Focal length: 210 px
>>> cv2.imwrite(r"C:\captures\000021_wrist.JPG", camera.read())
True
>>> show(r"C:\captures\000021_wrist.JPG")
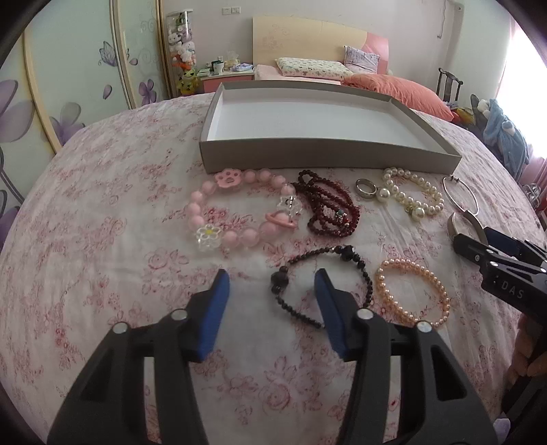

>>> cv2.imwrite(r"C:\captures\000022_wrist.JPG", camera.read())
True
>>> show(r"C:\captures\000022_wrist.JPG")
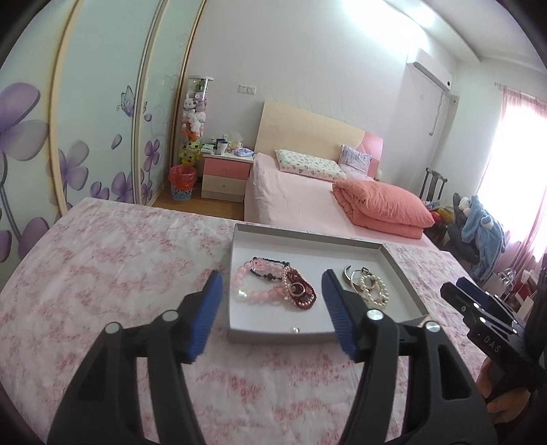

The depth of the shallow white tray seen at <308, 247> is 40.0 centimeters.
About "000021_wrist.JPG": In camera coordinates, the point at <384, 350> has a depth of 5.4 centimeters.
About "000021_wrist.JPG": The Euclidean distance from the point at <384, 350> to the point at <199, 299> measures 7.8 centimeters.
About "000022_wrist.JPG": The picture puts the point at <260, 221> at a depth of 113.7 centimeters.
